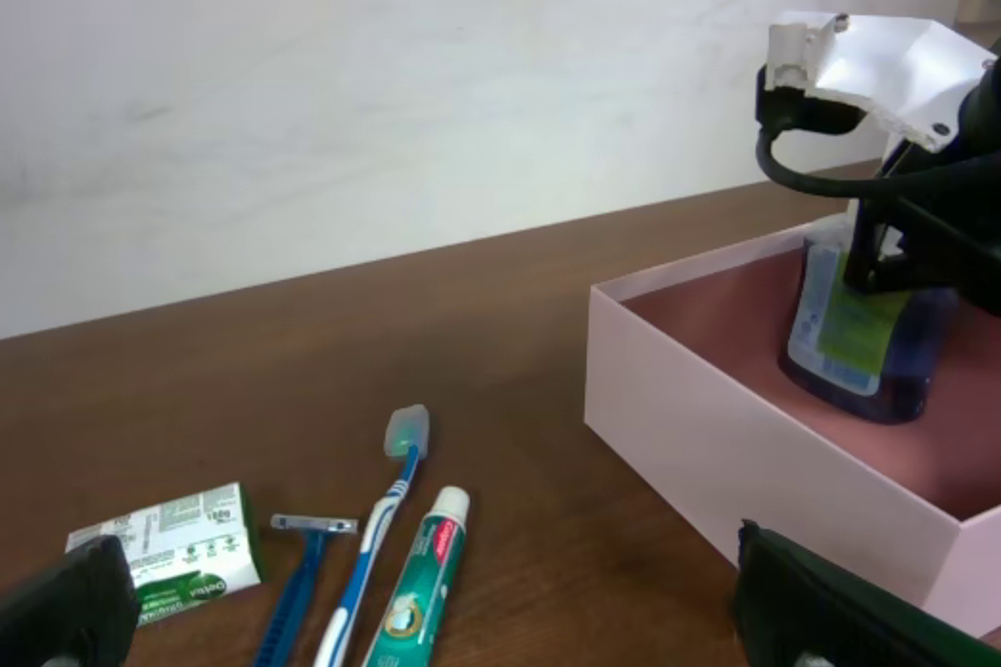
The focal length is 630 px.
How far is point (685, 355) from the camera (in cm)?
27.6
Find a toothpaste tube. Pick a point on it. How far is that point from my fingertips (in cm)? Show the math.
Where the fingertips would meet: at (431, 567), depth ≈ 9.5 cm
Toothpaste tube: at (395, 662), depth ≈ 24.5 cm
Forward = object depth - fingertip depth = 24.5 - 9.5 = 15.0 cm
Right of the fingertips ≈ -1.6 cm
Down from the fingertips ≈ 9.1 cm
Straight-line distance = sqrt(forward^2 + right^2 + down^2) = sqrt(15.0^2 + (-1.6)^2 + 9.1^2) = 17.6 cm
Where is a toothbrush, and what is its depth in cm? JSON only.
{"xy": [409, 420], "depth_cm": 37.9}
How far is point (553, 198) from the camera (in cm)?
65.9
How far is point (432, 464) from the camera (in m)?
0.365
